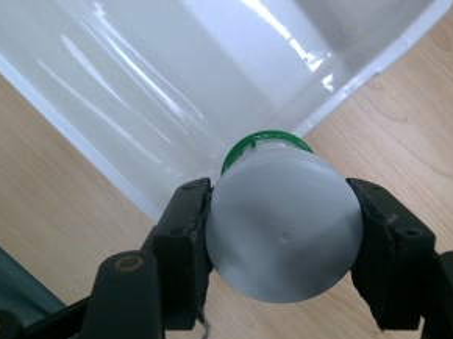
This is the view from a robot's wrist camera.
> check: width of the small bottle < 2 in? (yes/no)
Yes
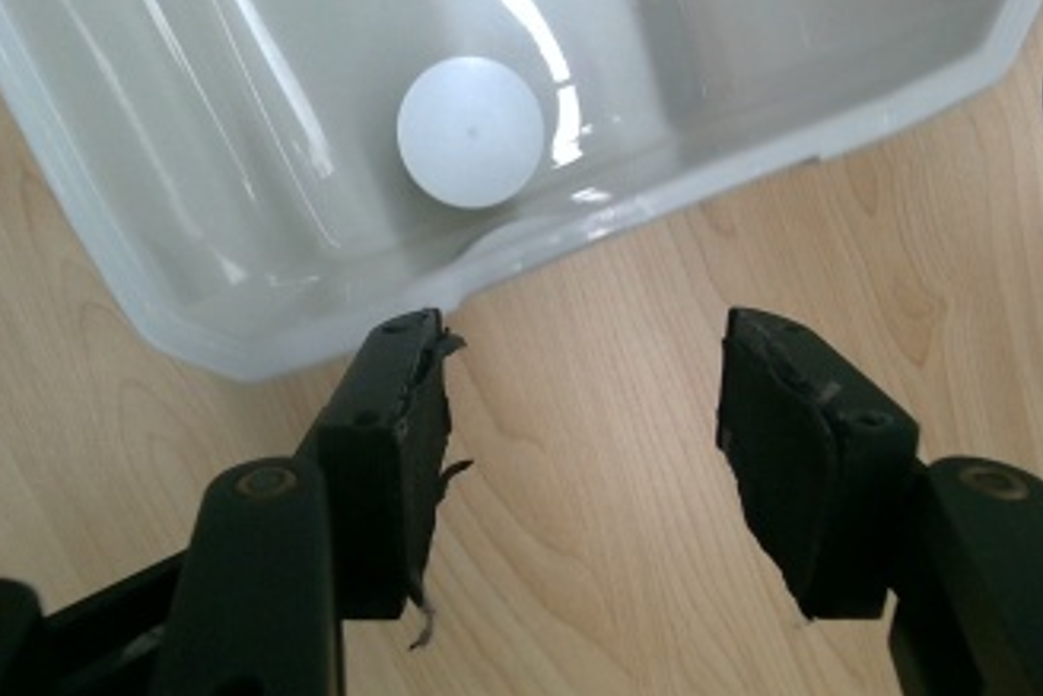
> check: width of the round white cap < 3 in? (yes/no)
Yes
